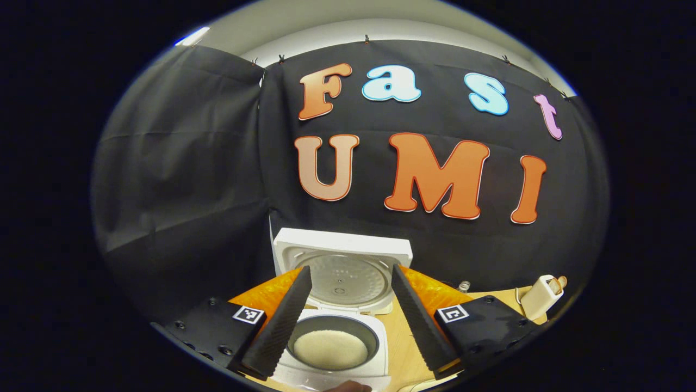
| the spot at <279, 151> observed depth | 0.826 m. |
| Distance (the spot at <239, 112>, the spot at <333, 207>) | 0.741 m. |
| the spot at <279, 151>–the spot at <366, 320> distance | 0.892 m. |
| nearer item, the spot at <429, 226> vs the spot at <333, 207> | The spot at <429, 226>. |
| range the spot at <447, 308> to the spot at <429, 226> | 0.556 m. |
